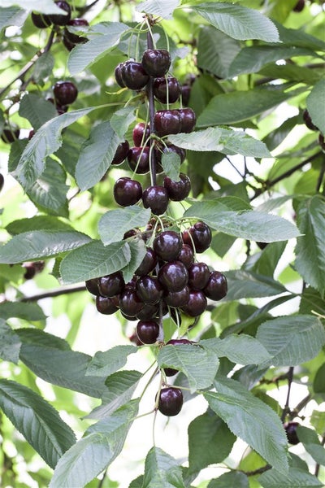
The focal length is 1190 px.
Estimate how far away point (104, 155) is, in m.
1.02
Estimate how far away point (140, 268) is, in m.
0.93
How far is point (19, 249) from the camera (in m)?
0.98
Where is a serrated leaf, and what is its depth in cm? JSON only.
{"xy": [249, 416], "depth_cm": 94.3}
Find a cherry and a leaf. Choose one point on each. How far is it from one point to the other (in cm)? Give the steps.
Cherry: at (167, 245), depth ≈ 91.1 cm
Leaf: at (243, 222), depth ≈ 93.9 cm
Gap in the image plane ≈ 6.2 cm
Depth gap = 93.9 - 91.1 = 2.8 cm
Distance = √(gap in the image plane² + depth gap²) = √(6.2² + 2.8²) = 6.8 cm
